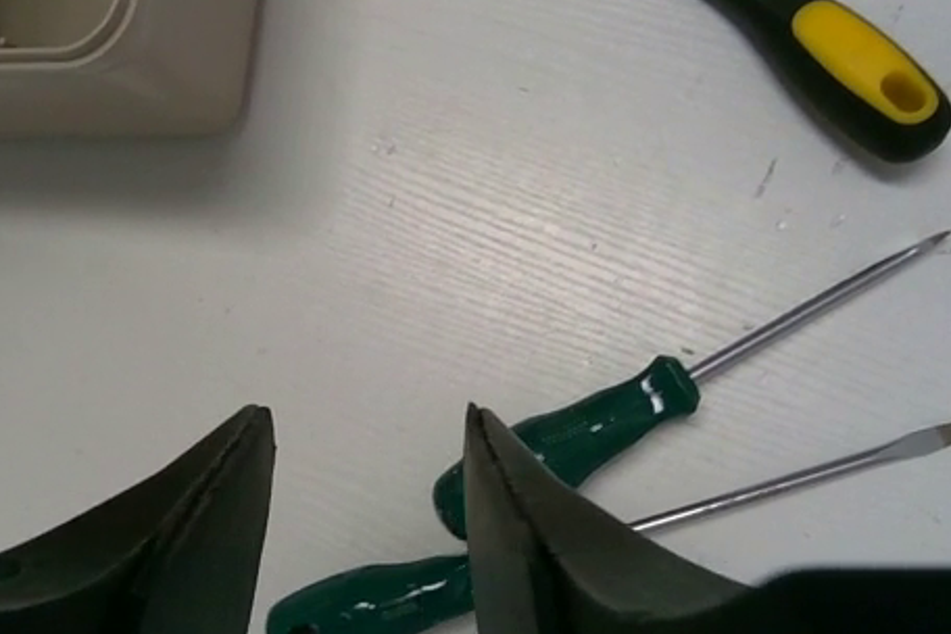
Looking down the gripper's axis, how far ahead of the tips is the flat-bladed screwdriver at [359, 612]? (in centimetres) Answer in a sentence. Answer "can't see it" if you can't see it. The forward distance from the fingertips along the tool axis to the flat-bladed screwdriver at [359, 612] is 2.3 cm.
